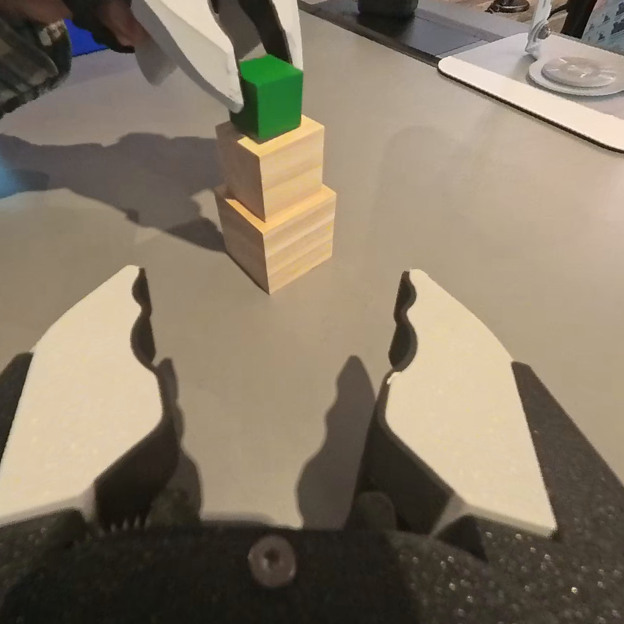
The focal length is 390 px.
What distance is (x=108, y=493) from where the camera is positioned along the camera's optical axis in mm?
60

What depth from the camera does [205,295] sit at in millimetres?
233

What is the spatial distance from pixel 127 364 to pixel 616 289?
269 mm

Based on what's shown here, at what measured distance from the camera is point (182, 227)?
0.270 m

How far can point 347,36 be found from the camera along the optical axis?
49.0 centimetres

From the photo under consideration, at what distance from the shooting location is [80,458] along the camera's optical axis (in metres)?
0.062

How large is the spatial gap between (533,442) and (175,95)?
1.493ft

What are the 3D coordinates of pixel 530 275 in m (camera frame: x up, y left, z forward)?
(0.023, -0.129, 0.248)

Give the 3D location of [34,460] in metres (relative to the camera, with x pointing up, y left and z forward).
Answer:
(-0.025, 0.047, 0.061)

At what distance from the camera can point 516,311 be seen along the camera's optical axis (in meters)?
0.231

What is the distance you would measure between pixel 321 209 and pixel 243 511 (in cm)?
15.3

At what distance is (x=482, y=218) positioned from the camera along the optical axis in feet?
0.915

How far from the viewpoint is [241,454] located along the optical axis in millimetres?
178

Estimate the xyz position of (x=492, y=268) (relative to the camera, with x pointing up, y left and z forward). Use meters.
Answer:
(0.028, -0.109, 0.251)

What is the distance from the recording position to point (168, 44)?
0.477 ft
